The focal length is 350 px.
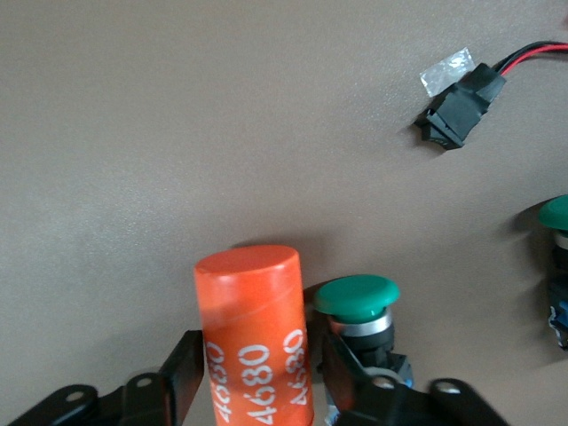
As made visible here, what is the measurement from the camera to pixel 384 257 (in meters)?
0.170

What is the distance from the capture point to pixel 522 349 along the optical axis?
17.3 cm

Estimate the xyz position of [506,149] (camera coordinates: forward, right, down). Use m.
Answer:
(0.161, 0.104, -0.032)

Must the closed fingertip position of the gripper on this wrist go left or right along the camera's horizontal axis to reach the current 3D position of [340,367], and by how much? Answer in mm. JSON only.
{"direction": "right", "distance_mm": 30}

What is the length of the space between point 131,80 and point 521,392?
25.1cm

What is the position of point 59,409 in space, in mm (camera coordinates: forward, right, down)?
(98, -66, 55)

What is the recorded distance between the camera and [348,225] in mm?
169

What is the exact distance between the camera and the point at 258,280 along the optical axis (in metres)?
0.131

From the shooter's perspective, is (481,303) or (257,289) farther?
(481,303)

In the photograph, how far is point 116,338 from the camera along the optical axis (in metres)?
0.183

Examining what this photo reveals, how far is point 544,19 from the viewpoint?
0.500 ft

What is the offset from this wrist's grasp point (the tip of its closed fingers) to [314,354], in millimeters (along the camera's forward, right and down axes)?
(15, 25, 10)

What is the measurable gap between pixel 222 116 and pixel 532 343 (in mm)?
192

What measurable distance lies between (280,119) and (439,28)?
0.083 metres

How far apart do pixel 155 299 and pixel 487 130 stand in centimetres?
18.4

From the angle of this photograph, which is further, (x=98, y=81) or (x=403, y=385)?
(x=98, y=81)

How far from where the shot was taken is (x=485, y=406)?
97 mm

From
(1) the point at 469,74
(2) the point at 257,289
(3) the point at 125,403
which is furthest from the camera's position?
(1) the point at 469,74

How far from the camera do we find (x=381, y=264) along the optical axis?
0.171m

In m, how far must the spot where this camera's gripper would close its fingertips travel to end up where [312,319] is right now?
0.028

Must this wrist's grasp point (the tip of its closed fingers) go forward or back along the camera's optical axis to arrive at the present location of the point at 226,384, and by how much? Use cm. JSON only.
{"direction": "back", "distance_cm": 2.5}

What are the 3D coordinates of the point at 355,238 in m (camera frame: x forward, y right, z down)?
(0.170, 0.034, 0.011)

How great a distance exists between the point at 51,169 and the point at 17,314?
82 millimetres

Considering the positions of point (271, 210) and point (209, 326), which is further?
point (271, 210)

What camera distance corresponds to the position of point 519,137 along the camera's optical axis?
0.524ft

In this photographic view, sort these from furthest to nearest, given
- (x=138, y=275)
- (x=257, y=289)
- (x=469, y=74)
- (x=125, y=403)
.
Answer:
1. (x=138, y=275)
2. (x=469, y=74)
3. (x=257, y=289)
4. (x=125, y=403)

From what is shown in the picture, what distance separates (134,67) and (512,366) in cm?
24.1
